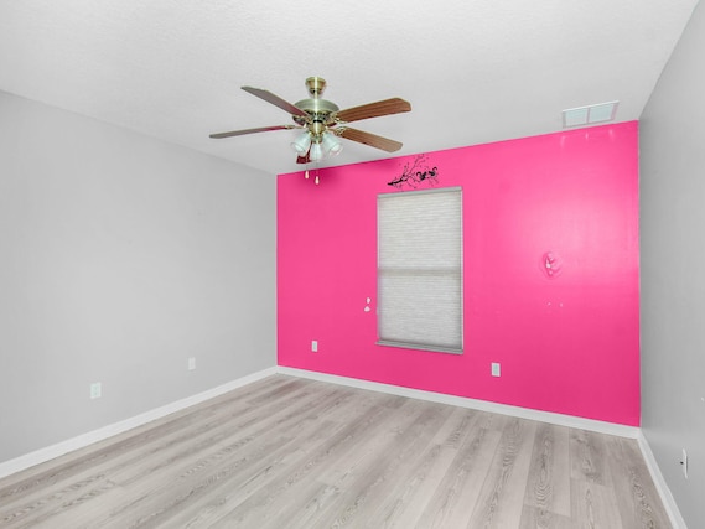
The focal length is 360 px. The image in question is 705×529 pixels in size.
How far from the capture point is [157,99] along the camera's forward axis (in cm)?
265

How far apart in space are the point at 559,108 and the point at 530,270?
136cm

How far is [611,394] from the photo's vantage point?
2.93 m

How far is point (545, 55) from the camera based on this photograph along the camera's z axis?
1990mm

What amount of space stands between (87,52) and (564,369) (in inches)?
159

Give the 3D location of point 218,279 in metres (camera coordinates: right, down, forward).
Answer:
(-1.48, 0.17, 4.10)

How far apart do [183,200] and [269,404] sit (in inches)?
88.1

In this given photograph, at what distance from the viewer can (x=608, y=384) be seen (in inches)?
116

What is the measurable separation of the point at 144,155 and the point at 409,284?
9.34ft

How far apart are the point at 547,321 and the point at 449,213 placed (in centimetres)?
137

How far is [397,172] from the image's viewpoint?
13.0 ft

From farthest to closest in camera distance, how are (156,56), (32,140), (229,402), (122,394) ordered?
(229,402) > (122,394) > (32,140) > (156,56)

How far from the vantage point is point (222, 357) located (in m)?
4.11

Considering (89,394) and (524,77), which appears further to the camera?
(89,394)

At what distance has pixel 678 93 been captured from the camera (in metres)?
1.86

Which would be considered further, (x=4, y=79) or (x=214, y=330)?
(x=214, y=330)

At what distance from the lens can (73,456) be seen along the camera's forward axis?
277 centimetres

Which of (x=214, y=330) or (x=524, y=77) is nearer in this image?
(x=524, y=77)

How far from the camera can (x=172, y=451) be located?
2.82 metres

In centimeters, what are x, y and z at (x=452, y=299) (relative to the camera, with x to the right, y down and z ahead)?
(103, 36, 369)

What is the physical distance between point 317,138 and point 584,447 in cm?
297

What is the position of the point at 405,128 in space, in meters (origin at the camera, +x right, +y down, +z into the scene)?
(0.46, -1.16, 3.10)

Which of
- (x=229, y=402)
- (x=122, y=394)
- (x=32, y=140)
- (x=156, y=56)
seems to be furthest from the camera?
(x=229, y=402)
